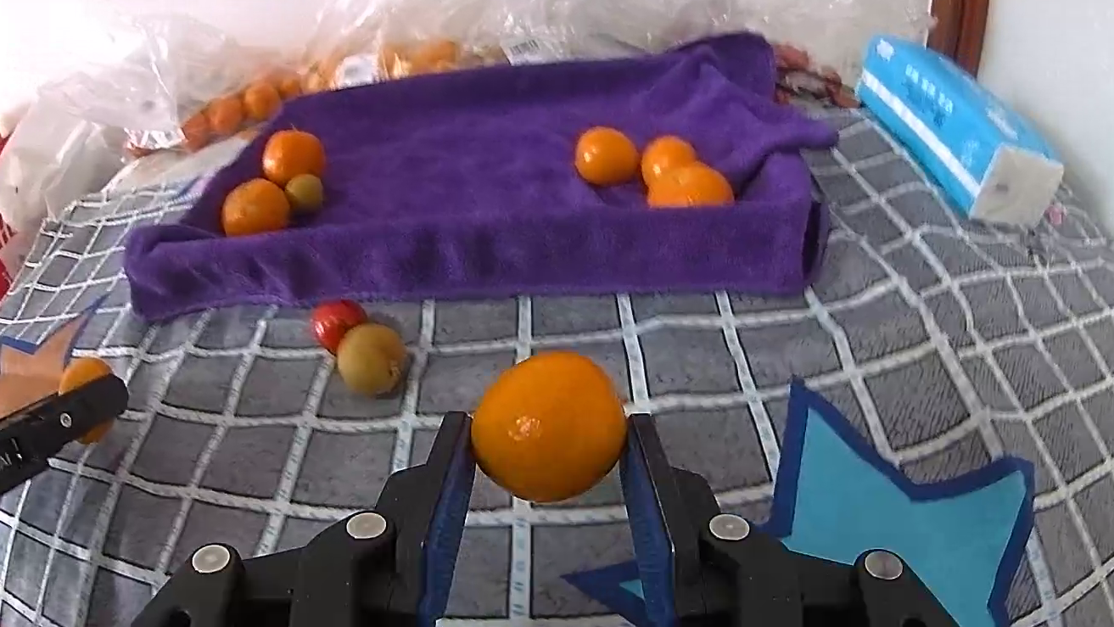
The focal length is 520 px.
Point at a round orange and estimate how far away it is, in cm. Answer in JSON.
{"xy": [549, 428], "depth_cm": 10.3}
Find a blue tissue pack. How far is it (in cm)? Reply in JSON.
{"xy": [973, 144], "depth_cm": 21.8}
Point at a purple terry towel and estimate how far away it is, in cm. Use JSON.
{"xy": [455, 193], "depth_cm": 28.8}
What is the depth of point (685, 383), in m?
0.18
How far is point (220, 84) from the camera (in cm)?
41.0
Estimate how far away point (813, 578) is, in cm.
6.6
